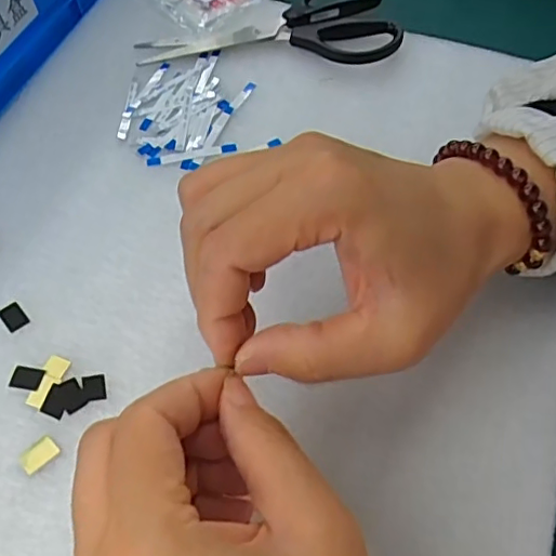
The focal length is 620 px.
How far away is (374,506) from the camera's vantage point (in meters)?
0.257

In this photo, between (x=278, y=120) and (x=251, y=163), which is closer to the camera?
(x=251, y=163)

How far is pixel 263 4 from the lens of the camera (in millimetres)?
403

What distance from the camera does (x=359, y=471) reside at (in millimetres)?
262

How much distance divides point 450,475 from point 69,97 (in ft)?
0.951

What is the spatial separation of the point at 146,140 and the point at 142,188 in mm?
33

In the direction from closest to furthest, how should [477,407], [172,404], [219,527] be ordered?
[219,527] < [172,404] < [477,407]

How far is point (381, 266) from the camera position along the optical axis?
0.209 metres

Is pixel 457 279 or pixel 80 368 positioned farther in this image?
pixel 80 368

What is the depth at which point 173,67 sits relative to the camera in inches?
14.56

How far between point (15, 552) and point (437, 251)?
0.196 metres

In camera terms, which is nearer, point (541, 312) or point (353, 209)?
point (353, 209)

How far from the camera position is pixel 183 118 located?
0.351 m

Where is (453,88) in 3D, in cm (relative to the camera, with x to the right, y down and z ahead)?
(10.5, -11.4, 36.5)

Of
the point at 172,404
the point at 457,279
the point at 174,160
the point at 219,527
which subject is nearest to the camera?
the point at 219,527

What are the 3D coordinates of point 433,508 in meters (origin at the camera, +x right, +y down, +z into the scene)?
(0.061, 0.091, 0.258)

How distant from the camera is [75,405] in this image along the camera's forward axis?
0.272m

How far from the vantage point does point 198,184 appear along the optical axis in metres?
0.229

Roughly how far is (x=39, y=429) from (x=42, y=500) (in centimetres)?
2.8

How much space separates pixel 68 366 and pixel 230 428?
4.31 inches

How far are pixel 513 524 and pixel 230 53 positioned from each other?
0.292 meters

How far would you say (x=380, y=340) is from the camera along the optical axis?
214 mm

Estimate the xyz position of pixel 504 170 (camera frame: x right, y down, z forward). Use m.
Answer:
(0.091, -0.044, 0.249)
